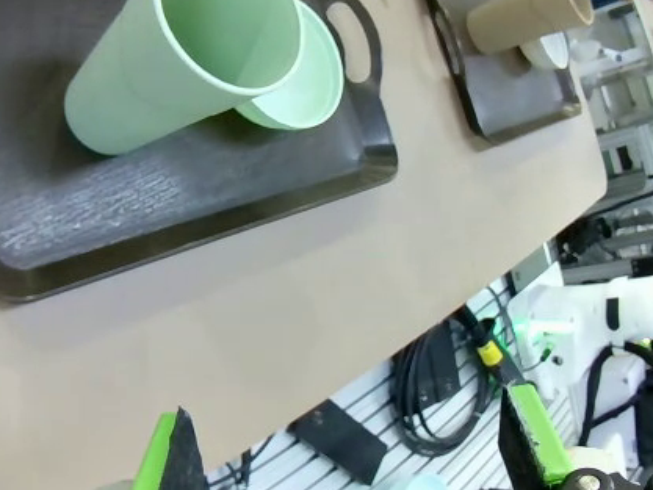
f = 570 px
What's the depth to the spot at pixel column 293, row 451? Tell me briefly.
=> Approximately 62.0cm.
Distance between the mint green bowl at column 307, row 90 and the spot at pixel column 472, row 312 please
Tell me briefly.
=> Roughly 51.7cm.
Please give distance of the spot at pixel column 11, row 219 from the spot at pixel column 138, row 41. Tell me briefly.
=> About 15.6cm.
closer one? the mint green bowl at column 307, row 90 / the spot at pixel column 456, row 57
Tell me briefly.
=> Going with the mint green bowl at column 307, row 90.
Find the distance between the spot at pixel column 472, row 312 and the camera. Tell me briefly.
=> 84.8cm from the camera.
What distance separates the spot at pixel column 138, row 41 from the camera? Answer in a sentence.
=> I'd say 23.8cm.
Quick one: depth of the spot at pixel column 526, row 132? Tell me briefly.
=> Roughly 75.4cm from the viewpoint.
